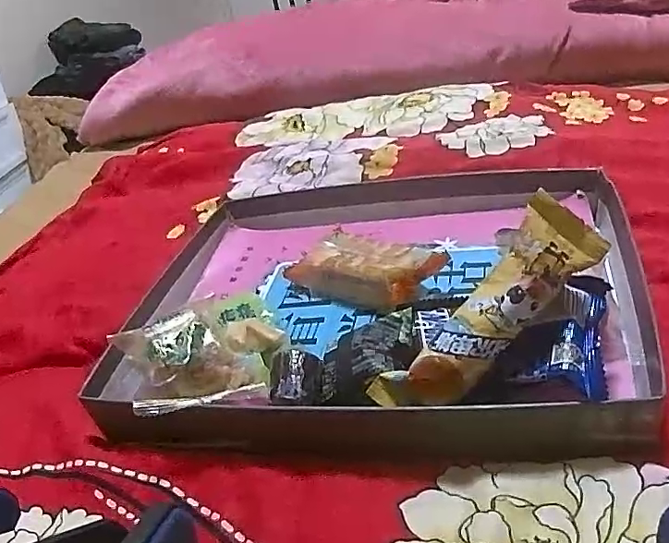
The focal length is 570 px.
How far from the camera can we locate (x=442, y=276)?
1.155 ft

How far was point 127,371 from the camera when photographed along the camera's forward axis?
336 millimetres

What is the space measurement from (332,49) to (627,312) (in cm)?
60.0

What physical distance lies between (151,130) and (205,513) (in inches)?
29.39

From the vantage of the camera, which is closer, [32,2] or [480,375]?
[480,375]

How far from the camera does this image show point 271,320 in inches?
13.25

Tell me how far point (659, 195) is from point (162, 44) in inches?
116.74

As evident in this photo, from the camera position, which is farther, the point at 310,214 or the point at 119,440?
the point at 310,214

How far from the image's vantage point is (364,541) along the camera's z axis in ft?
0.694

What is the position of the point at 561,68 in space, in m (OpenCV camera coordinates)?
(0.283, -0.274, 0.667)

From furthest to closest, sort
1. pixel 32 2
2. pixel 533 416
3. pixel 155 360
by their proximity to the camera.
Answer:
1. pixel 32 2
2. pixel 155 360
3. pixel 533 416

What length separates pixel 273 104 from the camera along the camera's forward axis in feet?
2.472

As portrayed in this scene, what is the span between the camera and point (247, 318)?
0.334 meters

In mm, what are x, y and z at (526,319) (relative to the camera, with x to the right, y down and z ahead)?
(77, 19, 219)

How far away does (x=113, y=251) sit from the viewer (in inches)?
19.93

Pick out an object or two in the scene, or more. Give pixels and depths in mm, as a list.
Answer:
- orange cracker pack (364, 271): 333 mm
- shallow dark box tray (382, 426): 237 mm
- yellow bar (512, 288): 222 mm
- pink quilt (529, 30): 679 mm

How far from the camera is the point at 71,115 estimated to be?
67.05 inches

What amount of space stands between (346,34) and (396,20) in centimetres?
7.4
